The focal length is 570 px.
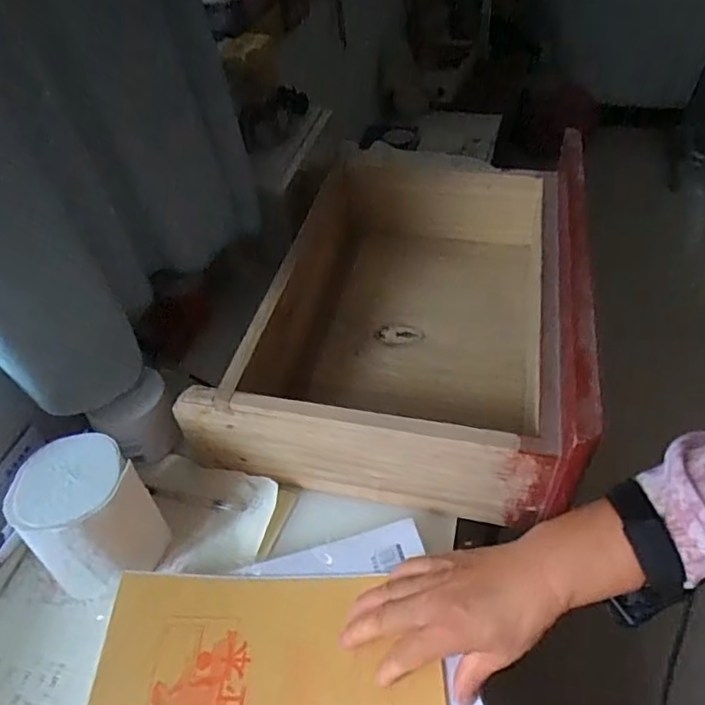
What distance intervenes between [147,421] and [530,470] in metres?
0.37

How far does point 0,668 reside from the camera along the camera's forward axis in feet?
1.47

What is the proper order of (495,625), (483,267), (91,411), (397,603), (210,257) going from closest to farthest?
(495,625) < (397,603) < (91,411) < (210,257) < (483,267)

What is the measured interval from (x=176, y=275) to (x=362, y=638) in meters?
0.43

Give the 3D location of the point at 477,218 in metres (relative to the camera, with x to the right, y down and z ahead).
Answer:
(0.170, -0.181, 0.771)

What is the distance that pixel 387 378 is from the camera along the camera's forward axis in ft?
2.09

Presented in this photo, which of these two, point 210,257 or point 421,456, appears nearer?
point 421,456

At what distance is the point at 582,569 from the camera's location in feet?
1.19

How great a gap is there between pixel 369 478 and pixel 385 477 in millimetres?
16

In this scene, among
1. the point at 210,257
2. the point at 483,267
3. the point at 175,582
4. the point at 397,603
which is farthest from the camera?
the point at 483,267

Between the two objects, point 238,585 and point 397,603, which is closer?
point 397,603

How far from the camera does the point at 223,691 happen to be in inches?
16.24

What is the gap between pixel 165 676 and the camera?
419 millimetres

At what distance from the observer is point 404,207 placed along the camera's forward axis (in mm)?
778

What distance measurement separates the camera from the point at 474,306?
0.69 meters

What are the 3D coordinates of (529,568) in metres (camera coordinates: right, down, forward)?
(0.117, 0.142, 0.374)

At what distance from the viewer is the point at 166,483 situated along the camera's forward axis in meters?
0.56

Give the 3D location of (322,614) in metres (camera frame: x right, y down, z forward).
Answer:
(-0.024, 0.207, 0.449)

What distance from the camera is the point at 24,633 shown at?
0.47m

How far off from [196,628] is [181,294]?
362 mm

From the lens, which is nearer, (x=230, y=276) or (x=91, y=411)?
(x=91, y=411)

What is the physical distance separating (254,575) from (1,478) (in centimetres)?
24.0

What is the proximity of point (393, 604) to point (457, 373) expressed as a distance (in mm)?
277
